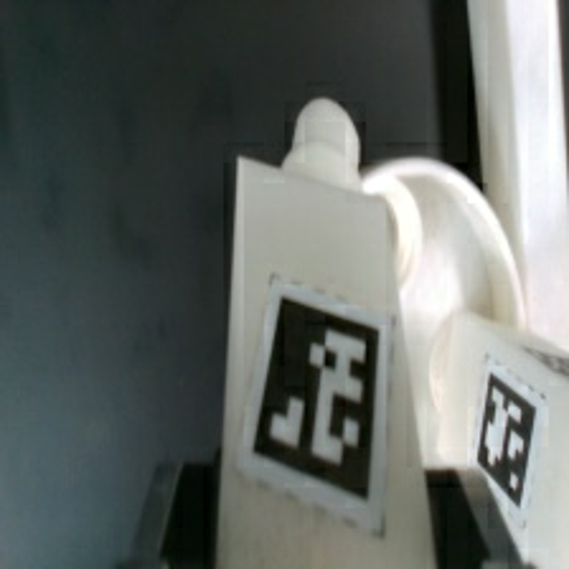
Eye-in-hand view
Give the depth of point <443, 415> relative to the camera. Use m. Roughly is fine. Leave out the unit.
0.17
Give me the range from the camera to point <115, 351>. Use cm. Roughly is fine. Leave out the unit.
19
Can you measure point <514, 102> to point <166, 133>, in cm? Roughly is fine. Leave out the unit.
15
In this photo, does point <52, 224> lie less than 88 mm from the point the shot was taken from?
No
